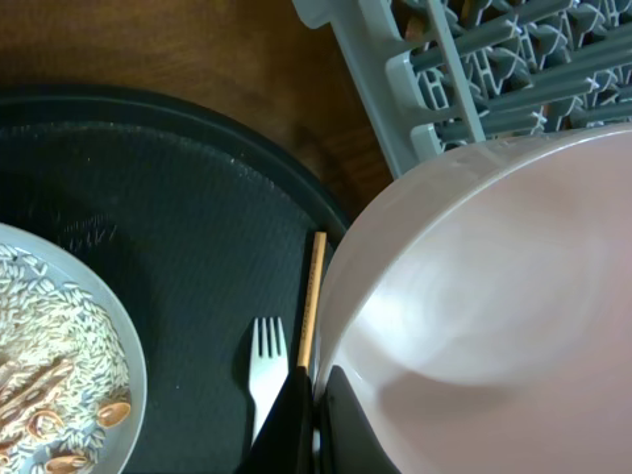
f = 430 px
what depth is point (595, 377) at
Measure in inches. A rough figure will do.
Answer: 5 in.
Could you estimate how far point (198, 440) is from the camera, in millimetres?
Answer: 272 mm.
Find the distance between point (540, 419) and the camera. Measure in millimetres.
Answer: 141 mm.
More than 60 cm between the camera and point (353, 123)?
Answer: No.
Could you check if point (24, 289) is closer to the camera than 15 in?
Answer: Yes.
